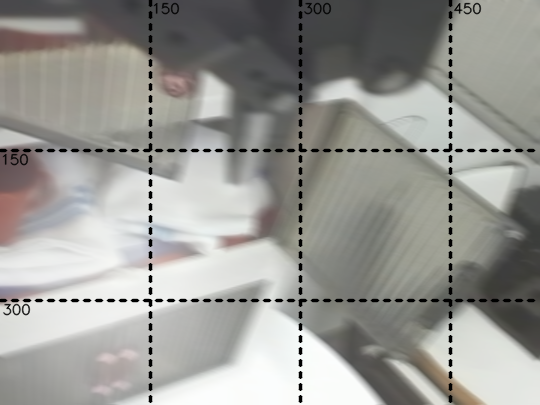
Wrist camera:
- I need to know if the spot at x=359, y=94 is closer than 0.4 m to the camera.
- No.
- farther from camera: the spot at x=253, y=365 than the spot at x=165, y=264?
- Yes.
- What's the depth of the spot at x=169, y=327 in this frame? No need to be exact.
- Approx. 0.71 m.
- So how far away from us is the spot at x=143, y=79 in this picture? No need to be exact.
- Approx. 0.43 m.
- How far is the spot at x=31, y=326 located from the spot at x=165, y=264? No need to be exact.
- Approx. 0.15 m.
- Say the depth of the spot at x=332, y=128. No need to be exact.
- Approx. 0.59 m.
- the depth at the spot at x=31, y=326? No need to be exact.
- Approx. 0.56 m.
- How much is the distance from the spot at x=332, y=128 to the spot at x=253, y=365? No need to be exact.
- Approx. 0.48 m.
